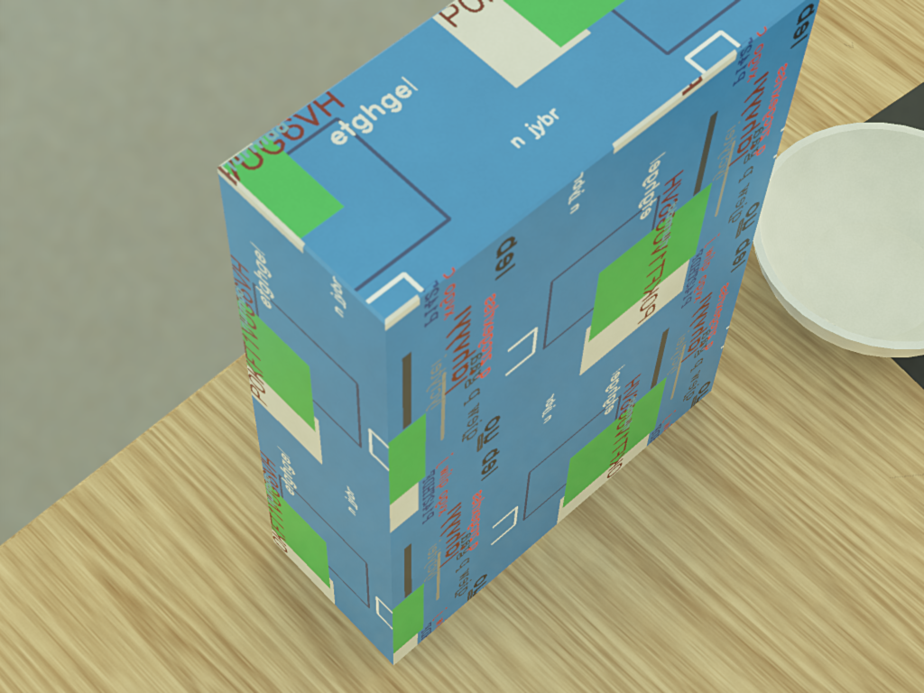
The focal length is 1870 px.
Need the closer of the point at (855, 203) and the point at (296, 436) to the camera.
The point at (296, 436).

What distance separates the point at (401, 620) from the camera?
58.4 cm.

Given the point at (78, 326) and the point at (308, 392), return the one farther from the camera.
The point at (78, 326).

